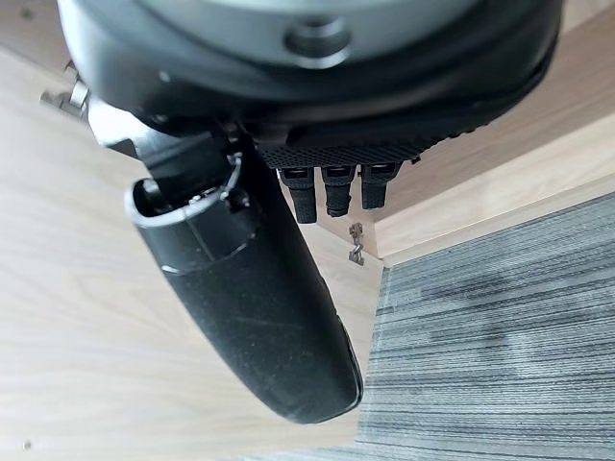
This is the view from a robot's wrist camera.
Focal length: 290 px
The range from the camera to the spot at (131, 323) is 15 inches.
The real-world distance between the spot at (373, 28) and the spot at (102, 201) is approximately 17 inches.
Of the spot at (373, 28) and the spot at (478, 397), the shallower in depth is the spot at (373, 28).
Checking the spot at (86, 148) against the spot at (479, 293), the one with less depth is the spot at (86, 148).
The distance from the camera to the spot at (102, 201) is 15 inches.
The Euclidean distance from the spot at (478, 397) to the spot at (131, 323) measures 24 inches.
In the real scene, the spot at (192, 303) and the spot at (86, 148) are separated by 17 inches, point to point.
